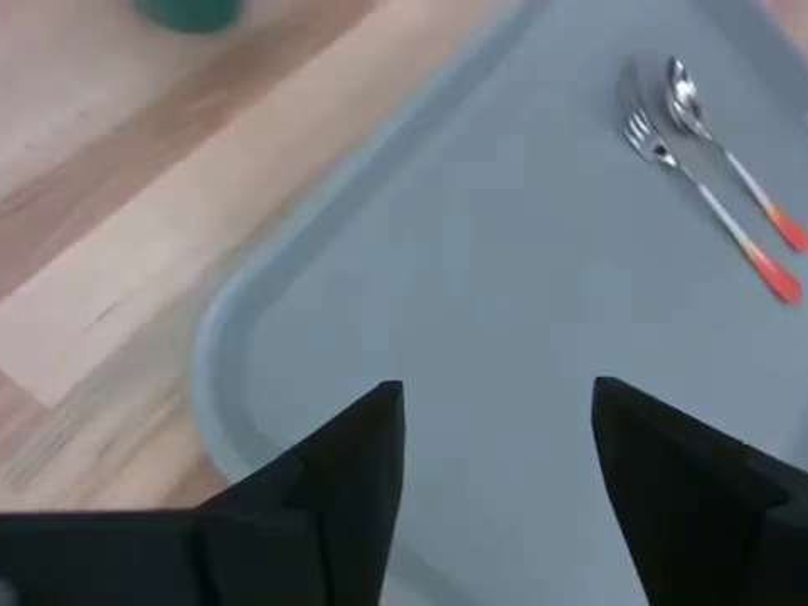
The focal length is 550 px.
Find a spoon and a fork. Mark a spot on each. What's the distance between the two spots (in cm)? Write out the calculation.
Spoon: at (684, 103), depth ≈ 36.4 cm
Fork: at (642, 135), depth ≈ 35.6 cm
Offset in the image plane ≈ 4.0 cm
Depth offset = 36.4 - 35.6 = 0.8 cm
Straight-line distance = √(offset in the image plane² + depth offset²) = √(4.0² + 0.8²) = 4.1 cm
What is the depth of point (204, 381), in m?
0.22
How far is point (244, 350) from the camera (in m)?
0.25
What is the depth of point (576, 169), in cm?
33.5
